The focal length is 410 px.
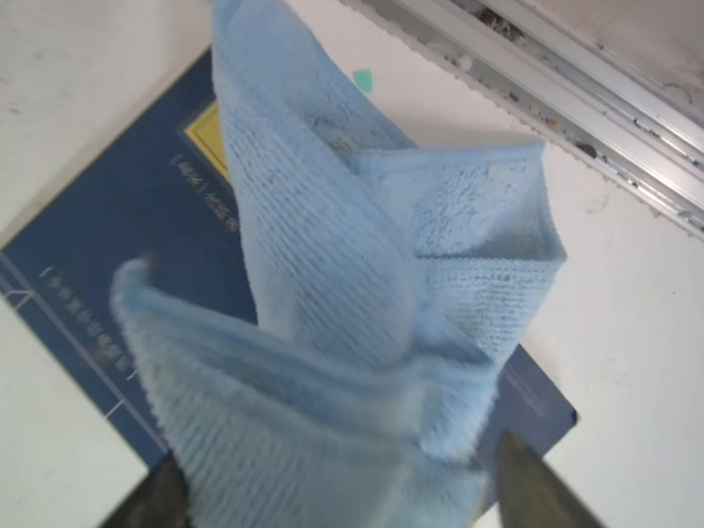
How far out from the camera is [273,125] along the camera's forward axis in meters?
0.126

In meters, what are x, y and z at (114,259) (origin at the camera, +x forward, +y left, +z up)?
(0.151, 0.088, 0.002)

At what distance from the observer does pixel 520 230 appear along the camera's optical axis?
166mm

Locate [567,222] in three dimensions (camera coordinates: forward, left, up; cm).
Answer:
(17.1, -8.9, 1.7)

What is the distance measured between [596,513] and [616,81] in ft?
0.691

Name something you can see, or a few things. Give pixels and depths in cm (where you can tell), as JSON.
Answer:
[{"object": "cloth", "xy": [326, 269]}, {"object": "book", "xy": [109, 237], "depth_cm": 15.0}]

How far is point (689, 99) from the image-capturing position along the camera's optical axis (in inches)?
8.35

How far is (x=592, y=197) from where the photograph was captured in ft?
0.562

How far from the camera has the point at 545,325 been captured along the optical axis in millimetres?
172

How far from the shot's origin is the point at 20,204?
15.7cm

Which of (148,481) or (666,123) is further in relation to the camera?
(666,123)

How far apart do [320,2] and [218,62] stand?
0.055m

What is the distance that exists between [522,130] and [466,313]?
7.6cm

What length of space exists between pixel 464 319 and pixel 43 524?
6.98 inches

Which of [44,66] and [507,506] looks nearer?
[507,506]

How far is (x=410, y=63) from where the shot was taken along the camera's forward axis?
16.4 cm

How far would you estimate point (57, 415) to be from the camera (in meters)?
0.163

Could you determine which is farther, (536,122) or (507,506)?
(536,122)
